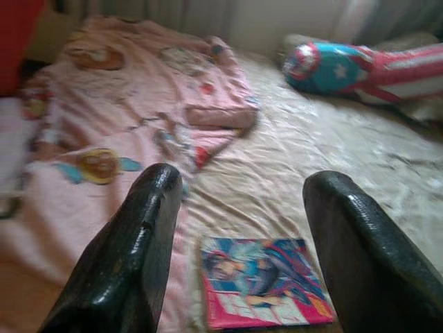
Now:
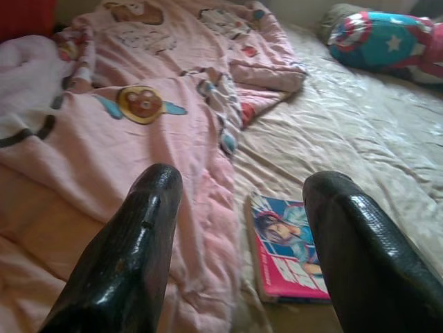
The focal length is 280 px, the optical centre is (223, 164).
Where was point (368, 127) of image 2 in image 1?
[316, 155]
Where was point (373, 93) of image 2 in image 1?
[324, 118]
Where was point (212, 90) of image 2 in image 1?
[166, 141]
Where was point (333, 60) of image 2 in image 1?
[289, 87]
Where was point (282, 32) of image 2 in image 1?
[239, 66]
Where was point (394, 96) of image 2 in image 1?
[343, 119]
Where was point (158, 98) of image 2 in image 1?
[115, 158]
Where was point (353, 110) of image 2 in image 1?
[304, 138]
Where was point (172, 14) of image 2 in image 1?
[133, 57]
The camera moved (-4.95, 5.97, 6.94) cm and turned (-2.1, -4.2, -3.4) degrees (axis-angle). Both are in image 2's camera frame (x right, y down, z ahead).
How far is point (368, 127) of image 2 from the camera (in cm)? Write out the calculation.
In image 1: (316, 155)
Lens distortion: small
Without the rotation = (316, 155) rotated by (2.1, 4.2, 3.4) degrees = (340, 151)
Disparity in x = 340 − 368 = -28 px
Pixels from centre = 340 − 223 = 117 px
Depth = (focal length × move right − pixels from centre × move ahead) ÷ disparity = (280 × (-4.95) − 117 × 6.94) ÷ (-28) = (-1386 − 811.98) ÷ (-28) = -2197.98 ÷ (-28) = 78.5 cm
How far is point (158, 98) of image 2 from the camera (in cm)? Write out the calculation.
In image 1: (115, 158)
Lens distortion: small
Without the rotation = (115, 158) rotated by (2.1, 4.2, 3.4) degrees = (139, 142)
Disparity in y = 142 − 98 = 44 px
Pixels from centre = 142 − 164 = -22 px
Depth = (focal length × move down − pixels from centre × move ahead) ÷ disparity = (280 × 5.97 − (-22) × 6.94) ÷ 44 = (1671.6 − (-152.68)) ÷ 44 = 1824.28 ÷ 44 = 41.5 cm
